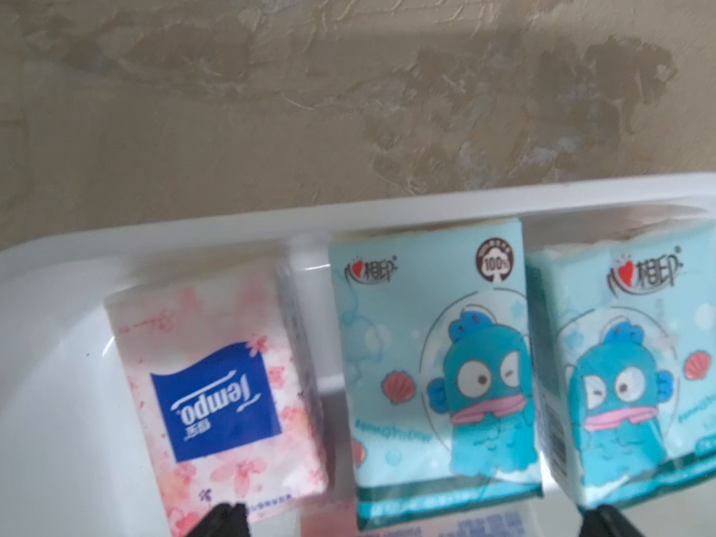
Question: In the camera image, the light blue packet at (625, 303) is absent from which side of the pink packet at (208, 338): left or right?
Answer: left

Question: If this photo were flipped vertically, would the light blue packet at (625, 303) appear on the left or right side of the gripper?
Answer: right

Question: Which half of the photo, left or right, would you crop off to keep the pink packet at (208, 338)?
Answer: right

